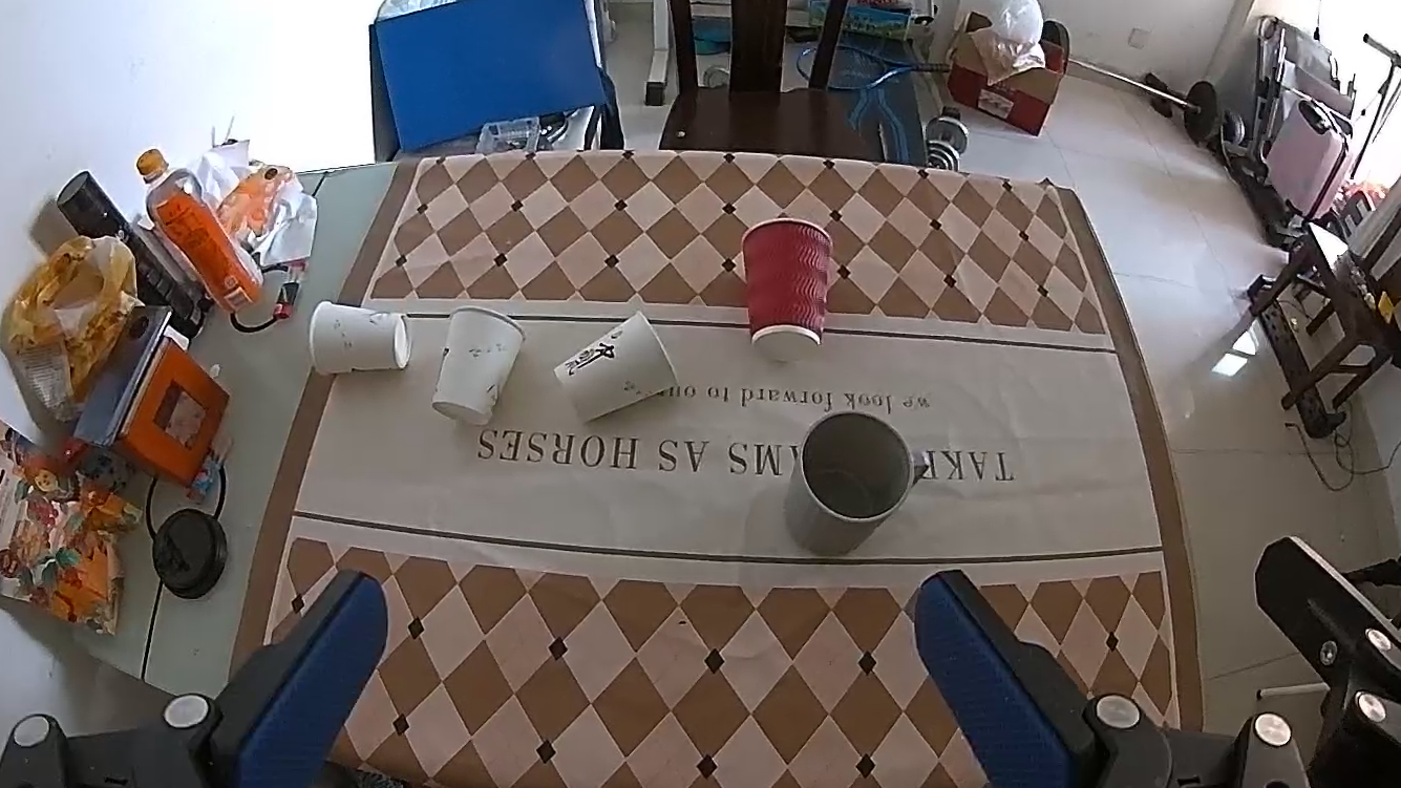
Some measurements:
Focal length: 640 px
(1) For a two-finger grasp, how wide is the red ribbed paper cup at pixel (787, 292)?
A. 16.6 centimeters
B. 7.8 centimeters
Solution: B.
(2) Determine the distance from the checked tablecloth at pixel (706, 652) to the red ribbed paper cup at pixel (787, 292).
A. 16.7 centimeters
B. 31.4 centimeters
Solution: B.
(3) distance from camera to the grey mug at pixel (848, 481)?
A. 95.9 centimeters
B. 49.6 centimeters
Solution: B.
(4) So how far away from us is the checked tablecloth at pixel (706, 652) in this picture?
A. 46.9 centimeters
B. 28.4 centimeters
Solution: A.
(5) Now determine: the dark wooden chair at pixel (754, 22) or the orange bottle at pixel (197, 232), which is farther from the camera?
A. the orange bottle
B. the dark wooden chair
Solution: B.
